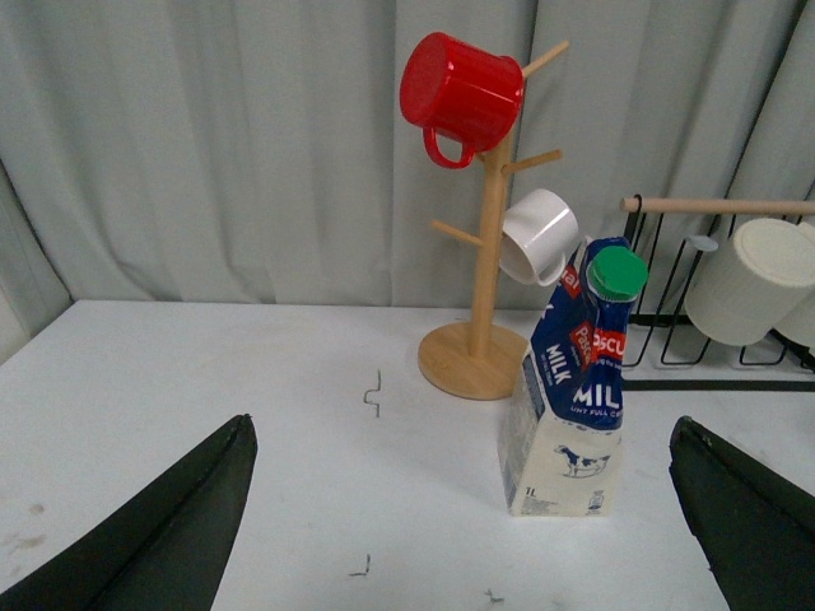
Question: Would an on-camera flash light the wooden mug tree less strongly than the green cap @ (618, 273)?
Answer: Yes

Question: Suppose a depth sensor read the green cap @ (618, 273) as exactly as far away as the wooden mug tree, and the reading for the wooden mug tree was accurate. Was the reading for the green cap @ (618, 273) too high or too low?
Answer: Too high

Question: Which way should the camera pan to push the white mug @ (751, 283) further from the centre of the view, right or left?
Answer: Left

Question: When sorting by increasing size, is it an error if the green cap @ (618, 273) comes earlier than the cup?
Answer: No

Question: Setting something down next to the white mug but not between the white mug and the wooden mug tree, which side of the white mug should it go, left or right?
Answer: Right

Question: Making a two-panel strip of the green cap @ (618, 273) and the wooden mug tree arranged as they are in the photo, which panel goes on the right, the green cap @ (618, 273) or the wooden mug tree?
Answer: The green cap

